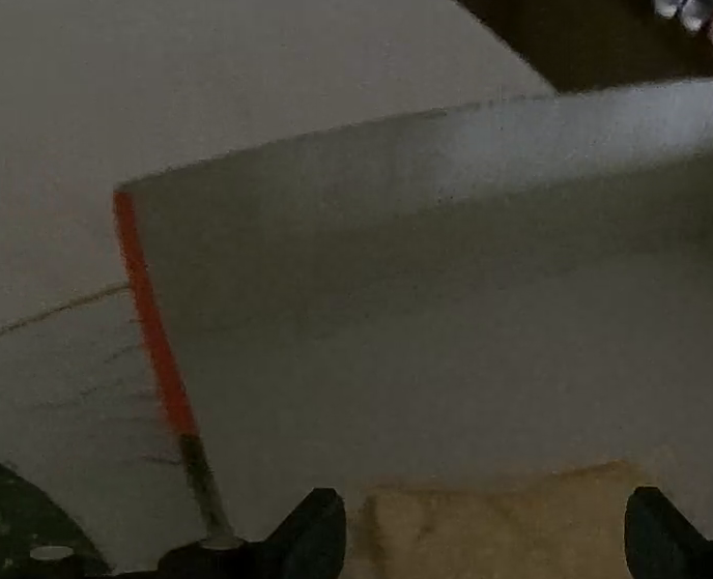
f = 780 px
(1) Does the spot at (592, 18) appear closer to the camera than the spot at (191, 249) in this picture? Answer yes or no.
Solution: no
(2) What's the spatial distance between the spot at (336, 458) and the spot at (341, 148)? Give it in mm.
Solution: 115
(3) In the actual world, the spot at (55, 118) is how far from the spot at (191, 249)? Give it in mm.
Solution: 189
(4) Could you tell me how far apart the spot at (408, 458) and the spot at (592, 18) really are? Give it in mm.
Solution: 1814
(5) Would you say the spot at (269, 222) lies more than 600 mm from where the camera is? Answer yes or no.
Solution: no
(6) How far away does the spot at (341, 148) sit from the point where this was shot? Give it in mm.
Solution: 257
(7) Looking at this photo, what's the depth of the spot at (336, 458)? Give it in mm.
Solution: 293
